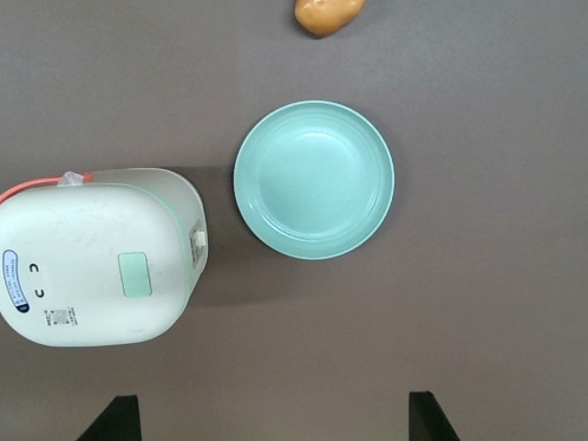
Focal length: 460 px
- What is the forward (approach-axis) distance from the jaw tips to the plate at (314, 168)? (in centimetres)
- 43.7 cm
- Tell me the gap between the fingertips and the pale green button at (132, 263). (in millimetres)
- 309 mm
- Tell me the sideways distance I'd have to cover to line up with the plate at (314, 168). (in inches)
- 0.6 in right
